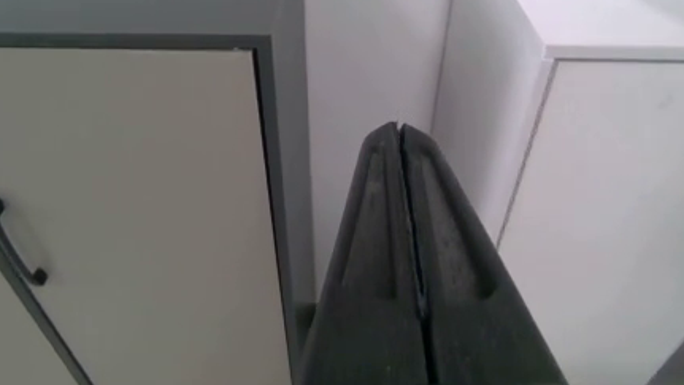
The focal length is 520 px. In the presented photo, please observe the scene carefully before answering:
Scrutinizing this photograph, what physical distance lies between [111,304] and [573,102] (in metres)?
0.458

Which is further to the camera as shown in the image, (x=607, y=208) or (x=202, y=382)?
(x=202, y=382)

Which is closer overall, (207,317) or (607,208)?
(607,208)

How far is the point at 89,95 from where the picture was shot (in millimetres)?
354

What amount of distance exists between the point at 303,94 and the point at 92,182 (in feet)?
0.871

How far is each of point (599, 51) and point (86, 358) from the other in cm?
60.2

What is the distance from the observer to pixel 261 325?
55.1cm

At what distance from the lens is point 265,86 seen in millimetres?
340

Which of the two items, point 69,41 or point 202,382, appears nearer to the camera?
point 69,41

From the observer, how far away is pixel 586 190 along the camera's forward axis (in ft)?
1.347

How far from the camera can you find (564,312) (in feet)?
1.789

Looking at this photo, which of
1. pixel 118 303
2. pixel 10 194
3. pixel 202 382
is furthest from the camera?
pixel 202 382

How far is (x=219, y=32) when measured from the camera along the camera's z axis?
1.063ft

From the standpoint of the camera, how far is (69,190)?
41.9cm

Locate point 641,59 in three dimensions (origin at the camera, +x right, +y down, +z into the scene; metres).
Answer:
(0.191, -0.085, 0.327)

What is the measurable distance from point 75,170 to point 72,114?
0.175ft

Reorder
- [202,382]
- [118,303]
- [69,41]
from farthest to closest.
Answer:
[202,382] → [118,303] → [69,41]

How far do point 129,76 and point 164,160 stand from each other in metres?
0.071

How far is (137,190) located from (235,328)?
0.206 metres

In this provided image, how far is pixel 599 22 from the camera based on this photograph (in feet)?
1.128

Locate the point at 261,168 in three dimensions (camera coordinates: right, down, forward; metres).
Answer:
(-0.059, -0.018, 0.391)

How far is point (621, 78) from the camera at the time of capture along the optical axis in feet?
1.101

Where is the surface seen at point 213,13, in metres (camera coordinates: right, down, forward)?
(-0.085, -0.119, 0.346)
